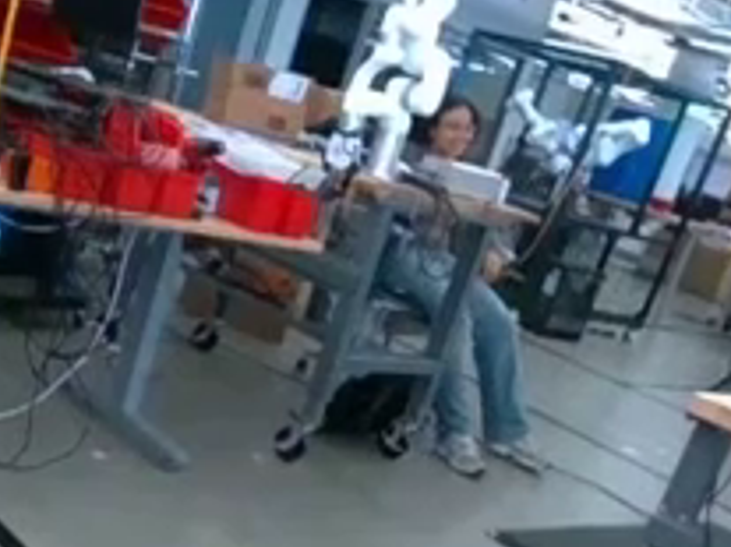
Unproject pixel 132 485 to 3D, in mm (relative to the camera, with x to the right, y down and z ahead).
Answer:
(-636, 576, 3036)

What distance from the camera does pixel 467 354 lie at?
4083 millimetres

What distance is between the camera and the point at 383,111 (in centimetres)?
366.5

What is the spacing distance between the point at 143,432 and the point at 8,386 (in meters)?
0.47

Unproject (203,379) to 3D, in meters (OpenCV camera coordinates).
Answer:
(-0.610, 0.393, 4.224)

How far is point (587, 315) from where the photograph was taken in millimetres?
5652

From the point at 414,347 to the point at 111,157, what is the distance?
147.3 centimetres

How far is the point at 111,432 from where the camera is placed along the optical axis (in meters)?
3.37

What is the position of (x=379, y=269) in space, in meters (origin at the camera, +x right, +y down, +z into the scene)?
(0.030, -0.004, 3.861)

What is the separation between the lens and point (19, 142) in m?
2.82

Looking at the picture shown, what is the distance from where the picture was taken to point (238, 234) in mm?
3186

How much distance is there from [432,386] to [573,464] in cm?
96.5

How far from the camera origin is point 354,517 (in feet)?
11.06

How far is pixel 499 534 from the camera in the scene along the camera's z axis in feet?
12.01

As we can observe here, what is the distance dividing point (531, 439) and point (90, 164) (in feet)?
8.37

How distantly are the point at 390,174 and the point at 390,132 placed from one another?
0.13 m

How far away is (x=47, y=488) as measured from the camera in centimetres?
282.1
